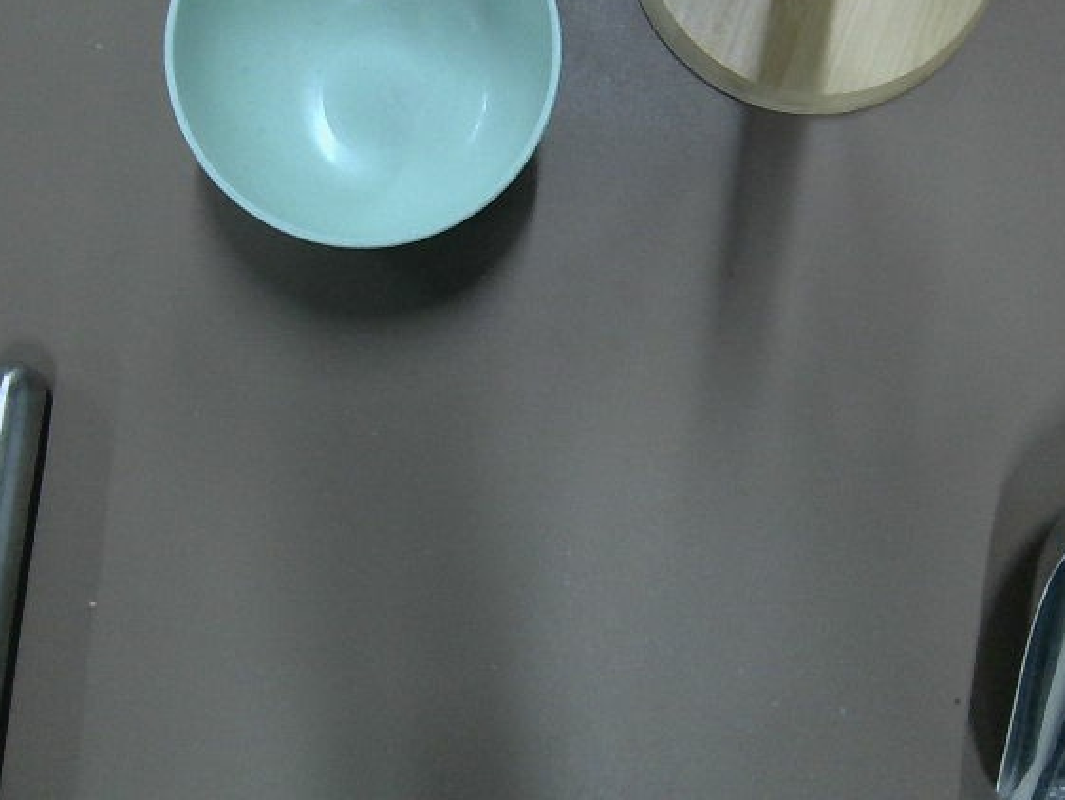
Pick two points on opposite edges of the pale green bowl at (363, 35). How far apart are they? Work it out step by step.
Real size ≈ 13.3 cm
Edges: (166, 67), (559, 67)
Size in the image = 559 - 166 = 393 px
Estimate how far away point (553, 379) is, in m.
0.35
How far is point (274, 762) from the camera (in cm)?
35.1
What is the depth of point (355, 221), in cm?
32.1
